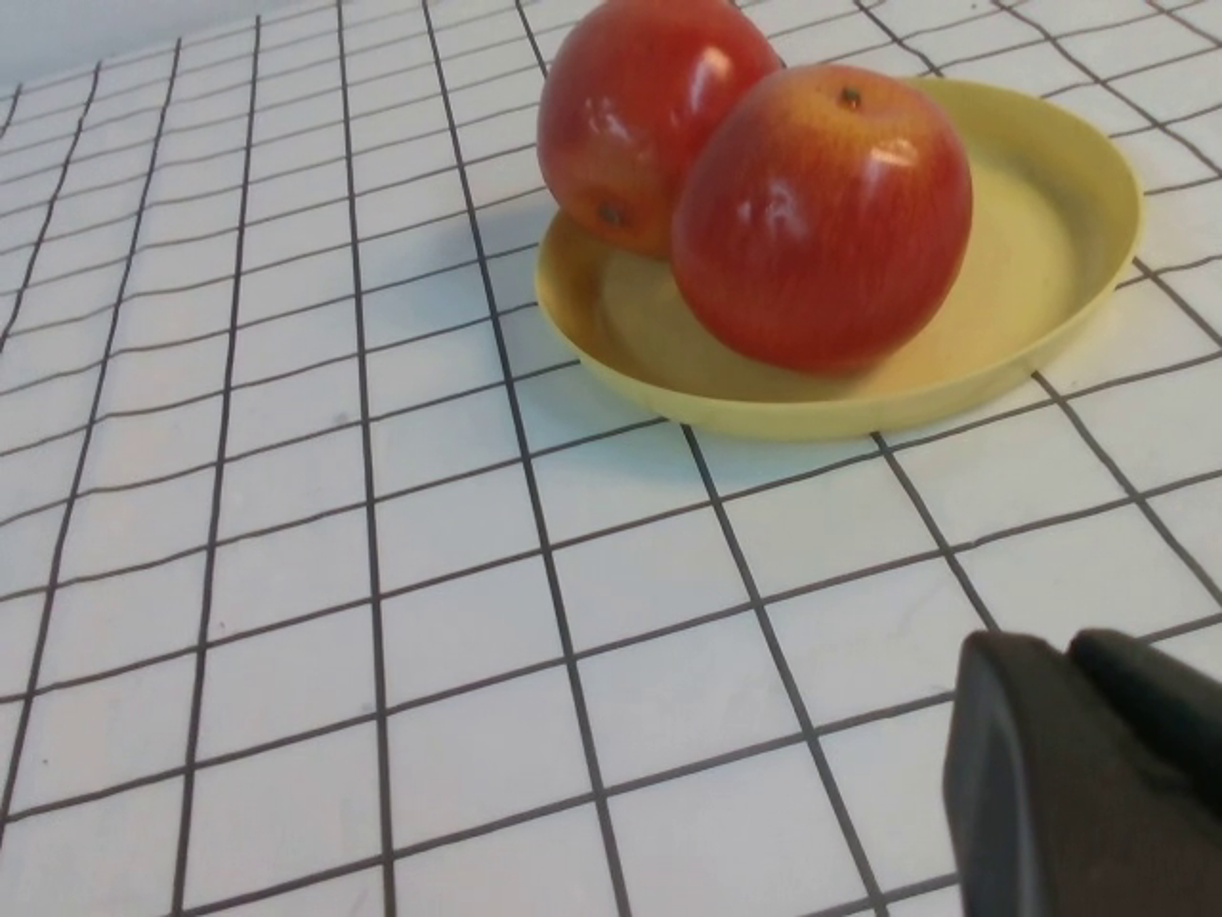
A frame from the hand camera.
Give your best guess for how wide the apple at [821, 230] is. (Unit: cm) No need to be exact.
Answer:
About 7 cm.
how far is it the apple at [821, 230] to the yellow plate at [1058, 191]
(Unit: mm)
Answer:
Looks like 122 mm.
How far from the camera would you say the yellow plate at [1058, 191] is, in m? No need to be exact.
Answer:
About 0.37 m from the camera.
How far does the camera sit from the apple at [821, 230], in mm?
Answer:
That's 289 mm.
